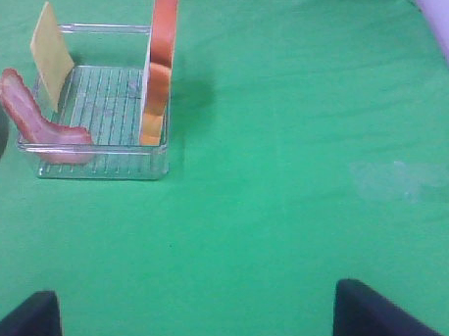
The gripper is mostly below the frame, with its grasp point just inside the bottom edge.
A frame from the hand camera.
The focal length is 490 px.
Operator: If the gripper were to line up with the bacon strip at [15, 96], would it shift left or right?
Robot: Left.
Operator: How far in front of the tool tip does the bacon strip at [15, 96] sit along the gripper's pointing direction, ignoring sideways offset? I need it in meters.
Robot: Around 0.328m forward.
